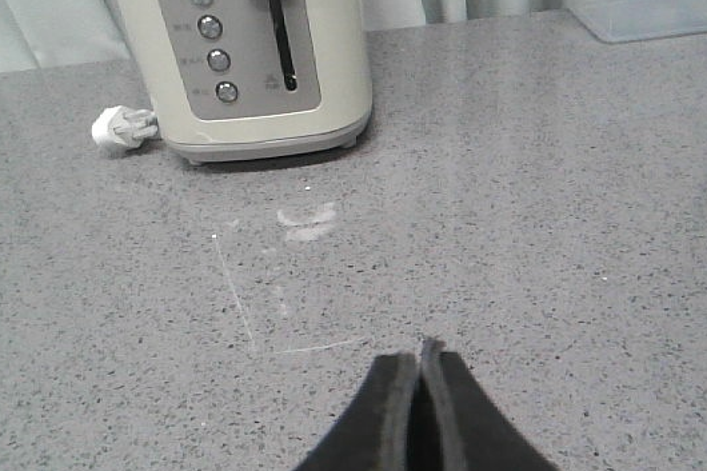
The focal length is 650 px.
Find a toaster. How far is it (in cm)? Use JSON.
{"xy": [247, 44], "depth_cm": 40.1}
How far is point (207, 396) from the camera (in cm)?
30.6
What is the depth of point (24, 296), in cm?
37.2
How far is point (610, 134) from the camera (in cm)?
47.3
